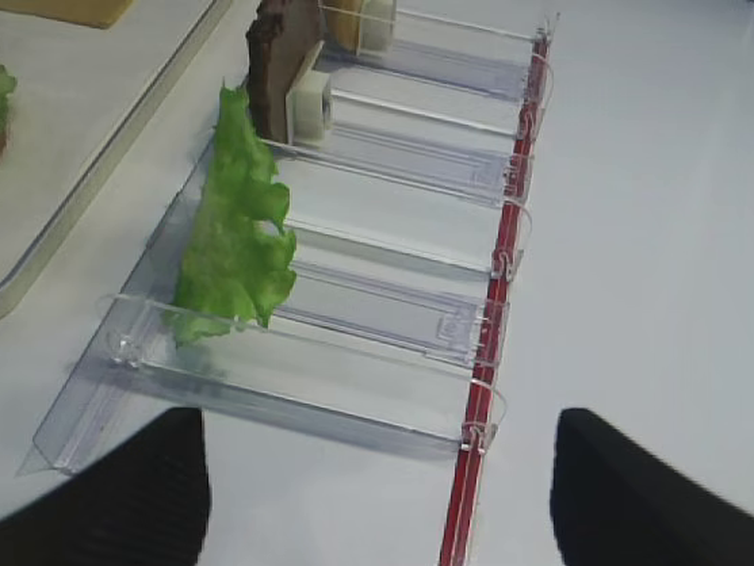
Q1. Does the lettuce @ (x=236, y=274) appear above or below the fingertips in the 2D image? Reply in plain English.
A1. In the 2D image, the lettuce @ (x=236, y=274) is above the fingertips.

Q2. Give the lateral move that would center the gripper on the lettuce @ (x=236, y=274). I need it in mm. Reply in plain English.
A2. Something like 62 mm left.

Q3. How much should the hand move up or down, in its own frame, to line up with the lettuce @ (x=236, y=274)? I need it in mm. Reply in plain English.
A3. The gripper should go 24 mm down.

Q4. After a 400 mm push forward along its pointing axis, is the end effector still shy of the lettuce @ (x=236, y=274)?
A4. nope

